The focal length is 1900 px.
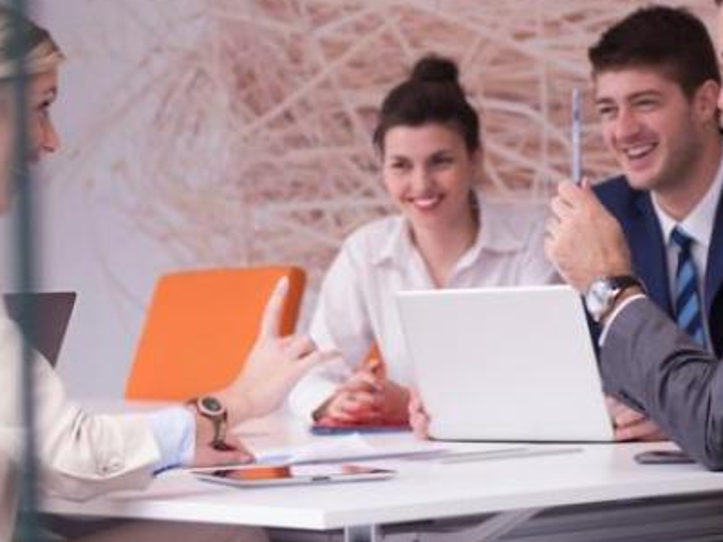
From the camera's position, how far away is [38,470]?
2.57 ft

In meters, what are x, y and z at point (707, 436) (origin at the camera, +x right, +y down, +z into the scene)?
(0.43, 0.20, 2.34)

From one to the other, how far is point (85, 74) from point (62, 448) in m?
0.39

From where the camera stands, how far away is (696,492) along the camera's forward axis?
2.35 m

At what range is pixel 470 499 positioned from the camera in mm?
2109

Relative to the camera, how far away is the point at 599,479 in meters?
2.30

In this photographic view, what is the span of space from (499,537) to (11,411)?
1446 mm

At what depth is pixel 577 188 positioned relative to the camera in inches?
111

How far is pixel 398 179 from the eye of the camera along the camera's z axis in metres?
3.99

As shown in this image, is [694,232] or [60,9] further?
[694,232]

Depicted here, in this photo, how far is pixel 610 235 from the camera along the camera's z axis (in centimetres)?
268

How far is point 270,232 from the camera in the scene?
5812mm

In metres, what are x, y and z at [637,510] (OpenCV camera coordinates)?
(0.34, 0.29, 2.32)

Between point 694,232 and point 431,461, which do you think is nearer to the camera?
point 431,461

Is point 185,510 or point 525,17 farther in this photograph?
point 525,17

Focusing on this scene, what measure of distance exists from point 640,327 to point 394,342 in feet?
4.91

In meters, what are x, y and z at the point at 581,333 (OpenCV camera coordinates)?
(0.32, 0.09, 2.73)

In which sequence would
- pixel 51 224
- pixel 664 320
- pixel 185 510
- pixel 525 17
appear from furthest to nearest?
1. pixel 525 17
2. pixel 664 320
3. pixel 185 510
4. pixel 51 224

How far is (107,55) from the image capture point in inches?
41.5

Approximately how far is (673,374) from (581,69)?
2.69 meters

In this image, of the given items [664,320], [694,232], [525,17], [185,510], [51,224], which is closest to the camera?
[51,224]

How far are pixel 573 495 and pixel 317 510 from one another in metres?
0.35

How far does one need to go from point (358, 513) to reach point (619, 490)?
38 cm
